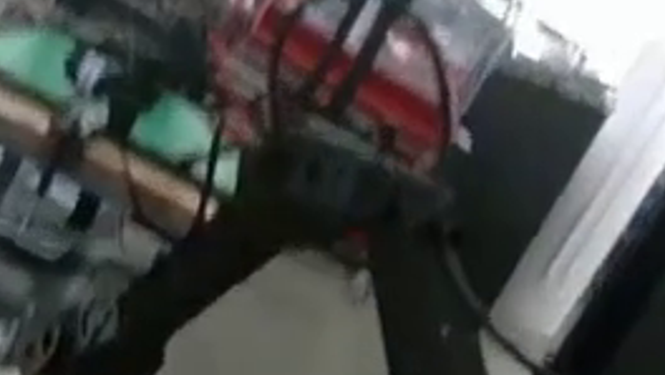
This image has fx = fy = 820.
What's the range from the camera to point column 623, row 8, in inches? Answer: 192.0
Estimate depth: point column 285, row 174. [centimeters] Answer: 50.6
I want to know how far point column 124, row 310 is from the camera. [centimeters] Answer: 66.0
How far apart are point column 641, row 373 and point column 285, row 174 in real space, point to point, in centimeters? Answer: 283.5
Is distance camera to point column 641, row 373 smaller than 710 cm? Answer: Yes.
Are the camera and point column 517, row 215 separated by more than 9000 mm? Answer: No.
